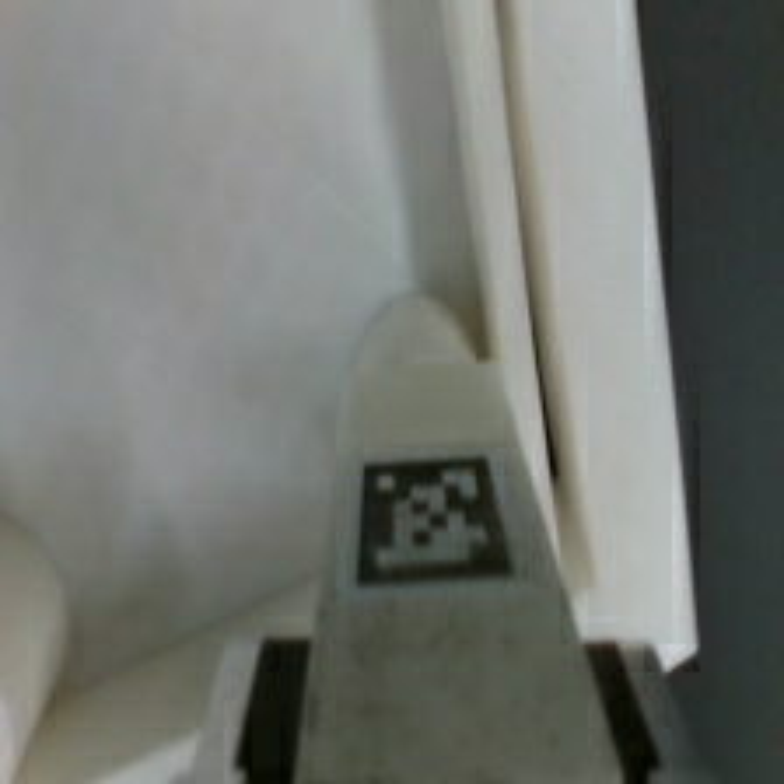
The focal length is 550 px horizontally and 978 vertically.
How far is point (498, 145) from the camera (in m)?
0.100
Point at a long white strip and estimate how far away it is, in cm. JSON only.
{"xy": [572, 68], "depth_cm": 9.8}
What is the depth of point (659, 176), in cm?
12.9
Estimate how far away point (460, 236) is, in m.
0.129
